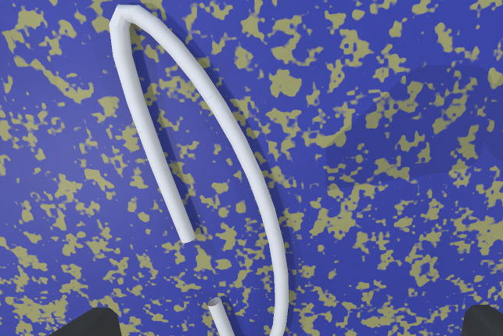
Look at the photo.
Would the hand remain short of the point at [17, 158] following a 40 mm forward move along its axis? Yes.
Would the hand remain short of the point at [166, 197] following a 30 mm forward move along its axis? Yes.
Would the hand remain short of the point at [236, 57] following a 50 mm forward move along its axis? Yes.
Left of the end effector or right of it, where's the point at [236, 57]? Left.
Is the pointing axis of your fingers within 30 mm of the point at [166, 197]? No.
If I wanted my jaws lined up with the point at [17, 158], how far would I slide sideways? Left: 0.111 m.
